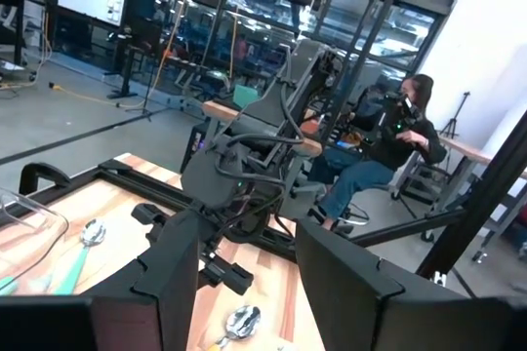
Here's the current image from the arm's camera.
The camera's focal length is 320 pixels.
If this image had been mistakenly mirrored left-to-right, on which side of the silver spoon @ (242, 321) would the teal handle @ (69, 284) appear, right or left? right
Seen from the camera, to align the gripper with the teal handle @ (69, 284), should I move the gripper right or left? left
